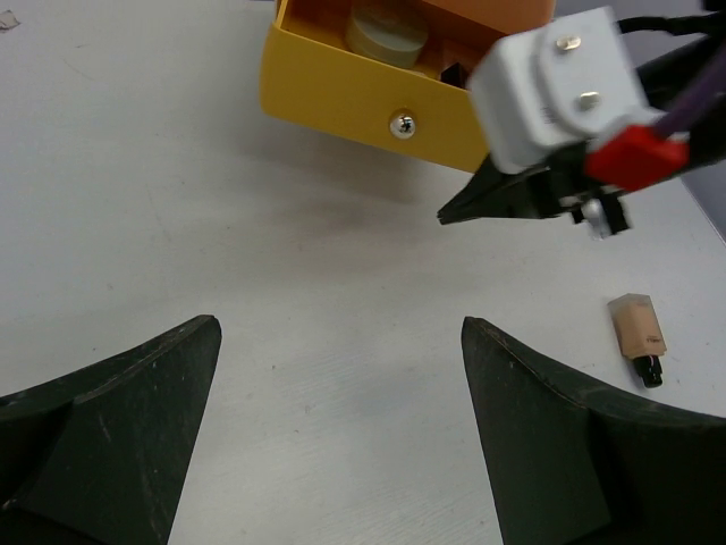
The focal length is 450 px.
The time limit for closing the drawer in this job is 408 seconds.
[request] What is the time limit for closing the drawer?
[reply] The time limit is 408 seconds.
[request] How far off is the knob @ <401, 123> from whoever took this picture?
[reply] Around 13.5 inches.
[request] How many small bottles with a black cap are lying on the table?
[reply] There is one small bottle with a black cap on the table.
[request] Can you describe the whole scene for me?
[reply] A pale tabletop is seen from above, with an open yellow drawer holding a few items near the top and a small beige bottle lying on the right. Two dark gripper fingers reach in from the lower corners. Another gripper or arm, blurry and coloured white, black and red, comes in from the upper right.
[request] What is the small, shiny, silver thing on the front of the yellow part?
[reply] It is a round metal knob for pulling the drawer.
